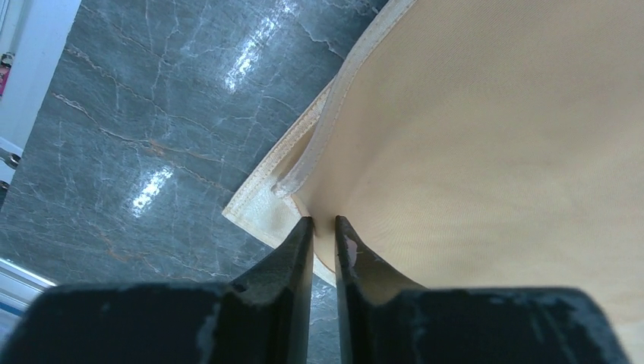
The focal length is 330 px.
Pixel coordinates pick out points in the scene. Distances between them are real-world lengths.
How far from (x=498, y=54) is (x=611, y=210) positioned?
0.361 feet

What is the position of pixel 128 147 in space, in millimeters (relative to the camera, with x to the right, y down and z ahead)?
(-103, -19, 169)

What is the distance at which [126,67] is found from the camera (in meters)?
0.145

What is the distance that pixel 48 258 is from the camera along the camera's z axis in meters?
0.229

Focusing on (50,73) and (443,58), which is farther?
(50,73)

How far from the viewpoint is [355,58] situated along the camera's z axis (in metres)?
0.124

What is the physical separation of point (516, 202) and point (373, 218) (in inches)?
2.92

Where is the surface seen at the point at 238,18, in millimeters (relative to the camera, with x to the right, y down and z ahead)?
(-35, -66, 130)

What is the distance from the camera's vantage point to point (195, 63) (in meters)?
0.141

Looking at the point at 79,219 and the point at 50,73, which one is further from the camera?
the point at 79,219

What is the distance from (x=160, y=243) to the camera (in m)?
0.209

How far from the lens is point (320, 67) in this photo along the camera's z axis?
0.138m

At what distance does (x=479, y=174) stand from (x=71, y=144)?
21.1 centimetres

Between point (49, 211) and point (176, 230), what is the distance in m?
0.080

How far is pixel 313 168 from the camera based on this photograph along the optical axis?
0.499 ft

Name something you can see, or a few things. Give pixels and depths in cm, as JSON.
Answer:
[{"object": "napkin", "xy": [493, 152], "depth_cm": 15.3}, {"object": "worktop", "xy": [151, 114], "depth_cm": 15.7}]

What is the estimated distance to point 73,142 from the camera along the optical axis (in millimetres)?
171

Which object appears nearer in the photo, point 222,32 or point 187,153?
point 222,32
